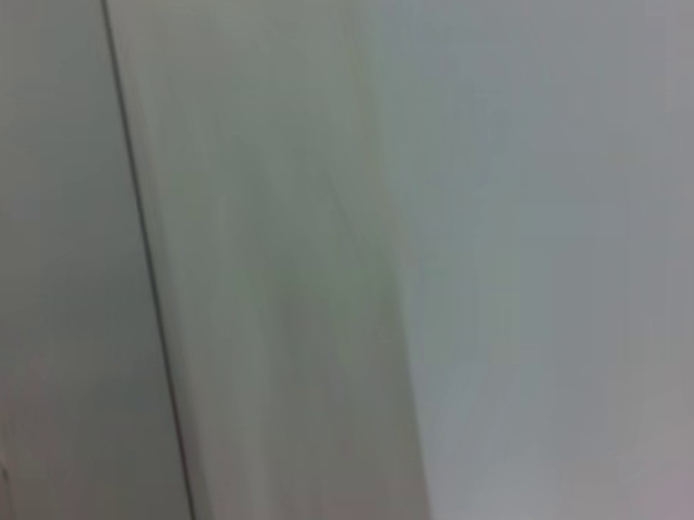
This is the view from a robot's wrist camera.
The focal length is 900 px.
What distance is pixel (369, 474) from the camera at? Its depth is about 93.4 cm.
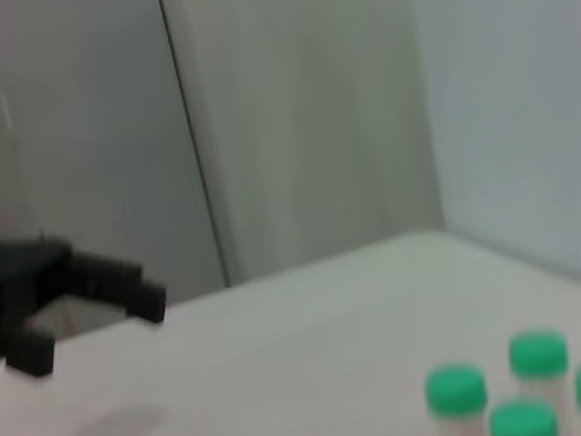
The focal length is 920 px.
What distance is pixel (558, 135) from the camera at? Its depth is about 66.6 cm.
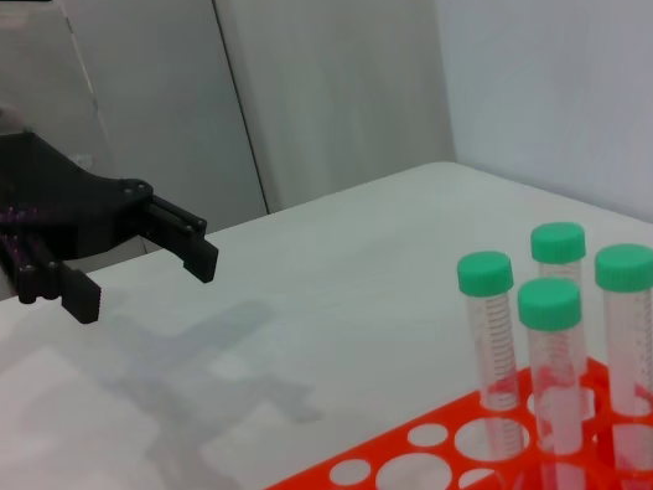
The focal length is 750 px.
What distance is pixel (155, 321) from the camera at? Its depth is about 60.9 cm.
